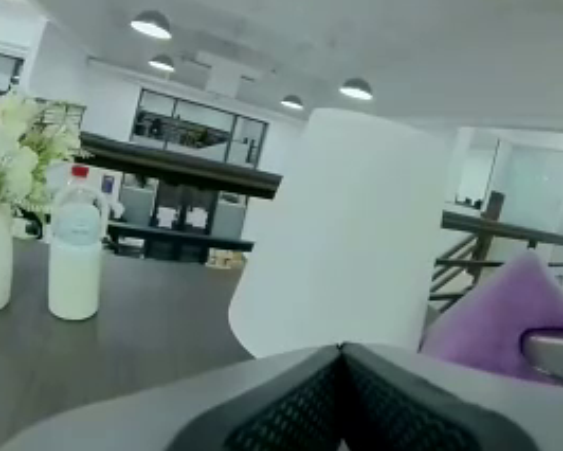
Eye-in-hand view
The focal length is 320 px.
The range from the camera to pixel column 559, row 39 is 2.39 m.
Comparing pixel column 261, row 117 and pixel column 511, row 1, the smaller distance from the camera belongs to pixel column 511, row 1.
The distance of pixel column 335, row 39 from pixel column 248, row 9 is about 1.45 m.
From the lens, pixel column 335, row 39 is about 4.53 m away.
